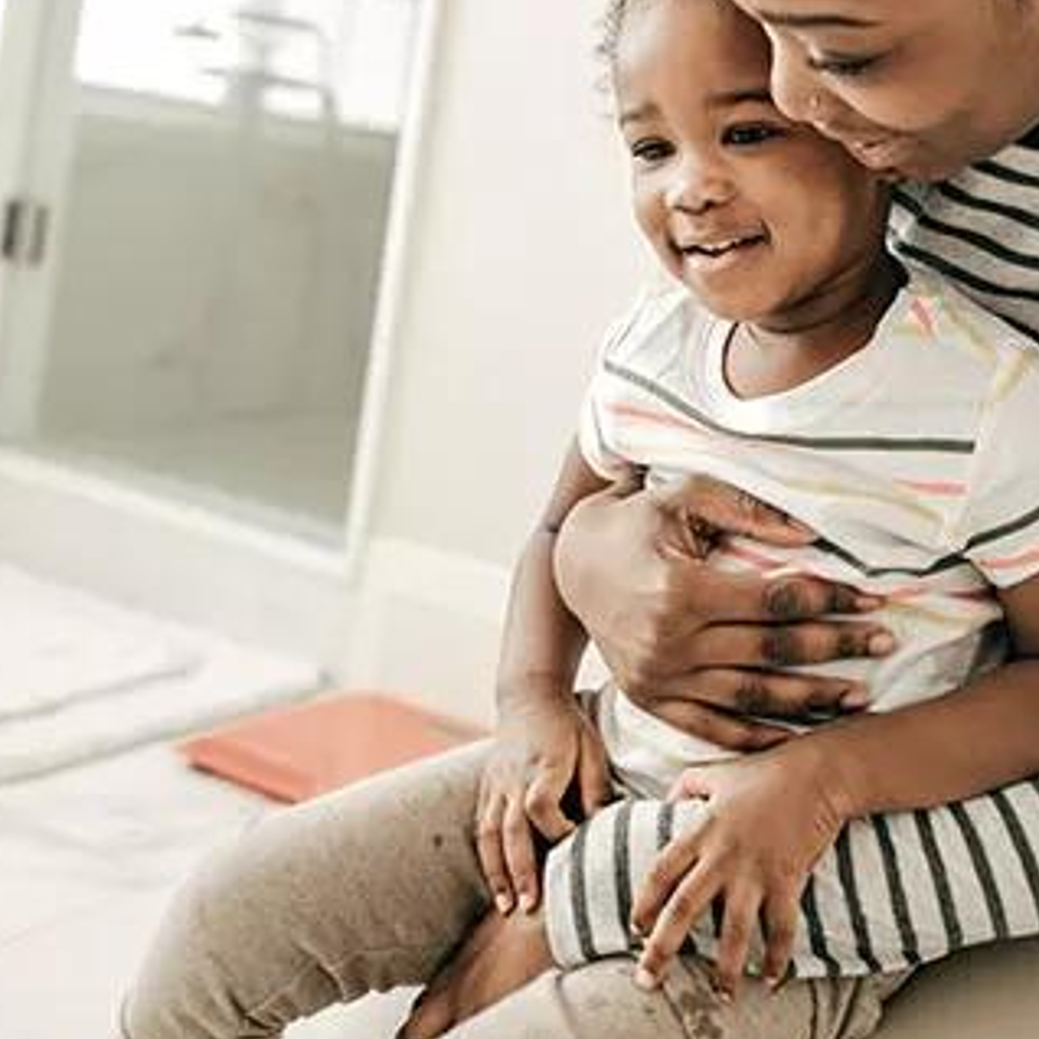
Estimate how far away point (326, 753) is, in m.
2.035
